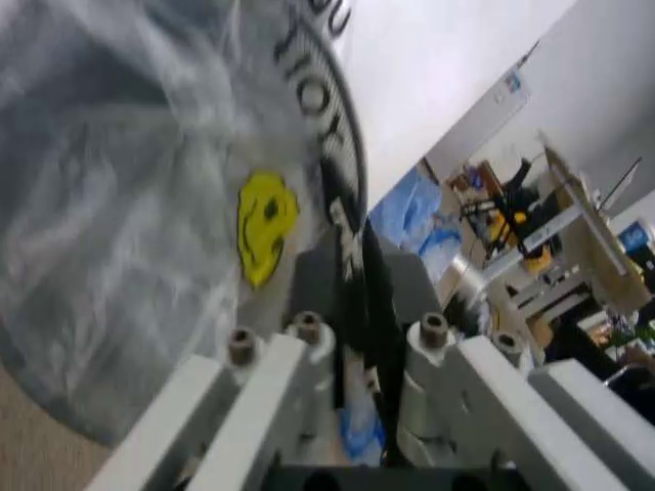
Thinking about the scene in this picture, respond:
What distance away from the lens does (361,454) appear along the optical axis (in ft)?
2.503
